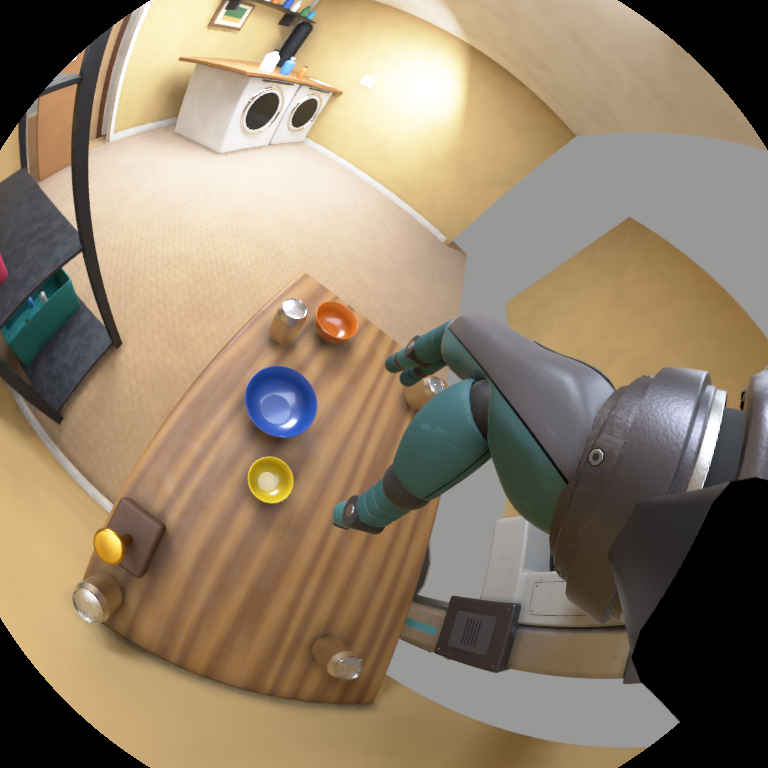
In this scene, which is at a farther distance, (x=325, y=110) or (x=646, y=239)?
(x=325, y=110)

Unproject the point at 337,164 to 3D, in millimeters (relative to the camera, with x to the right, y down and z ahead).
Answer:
(-694, -3274, 3074)

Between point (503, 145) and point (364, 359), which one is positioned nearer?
point (364, 359)

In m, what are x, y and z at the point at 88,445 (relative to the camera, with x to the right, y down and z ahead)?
(-1.317, 0.274, 0.662)

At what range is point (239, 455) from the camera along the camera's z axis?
40.4 centimetres

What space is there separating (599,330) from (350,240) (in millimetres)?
2698

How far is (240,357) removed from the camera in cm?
47.3

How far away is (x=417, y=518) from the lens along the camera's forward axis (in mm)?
553

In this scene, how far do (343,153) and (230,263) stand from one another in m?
3.07

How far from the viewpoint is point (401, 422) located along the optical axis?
2.105 feet

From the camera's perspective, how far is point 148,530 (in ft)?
0.77

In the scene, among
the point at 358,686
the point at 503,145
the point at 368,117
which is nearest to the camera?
the point at 358,686

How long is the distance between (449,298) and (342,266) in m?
1.39

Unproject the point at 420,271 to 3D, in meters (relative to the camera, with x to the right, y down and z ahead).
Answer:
(0.407, -1.254, 2.826)

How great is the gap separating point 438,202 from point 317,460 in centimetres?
403.1

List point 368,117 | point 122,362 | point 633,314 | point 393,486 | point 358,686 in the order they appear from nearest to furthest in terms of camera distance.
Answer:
1. point 393,486
2. point 358,686
3. point 122,362
4. point 633,314
5. point 368,117

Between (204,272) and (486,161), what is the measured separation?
3602 mm

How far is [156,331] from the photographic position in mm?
1054

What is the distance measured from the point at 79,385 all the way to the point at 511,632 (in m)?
1.79

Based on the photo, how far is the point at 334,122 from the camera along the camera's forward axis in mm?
2597

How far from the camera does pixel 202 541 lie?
1.004 feet

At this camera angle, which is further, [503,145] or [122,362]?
[503,145]

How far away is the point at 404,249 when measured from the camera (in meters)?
2.85
